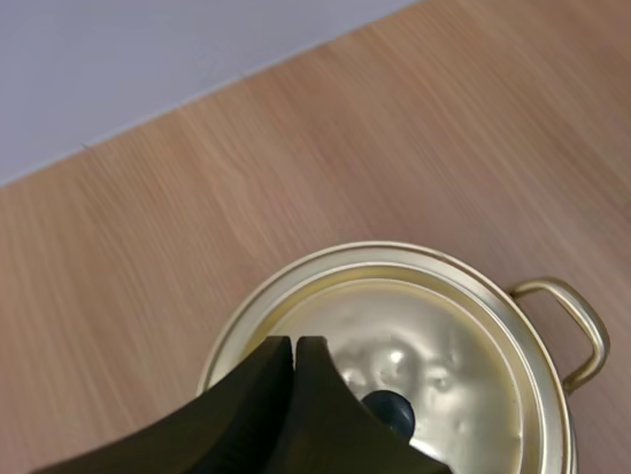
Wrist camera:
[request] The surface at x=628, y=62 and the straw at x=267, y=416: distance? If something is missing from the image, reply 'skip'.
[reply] skip
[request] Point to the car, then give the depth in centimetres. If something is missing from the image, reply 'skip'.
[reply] skip
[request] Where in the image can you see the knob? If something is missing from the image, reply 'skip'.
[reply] x=392, y=408
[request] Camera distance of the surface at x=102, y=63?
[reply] approximately 31.6cm
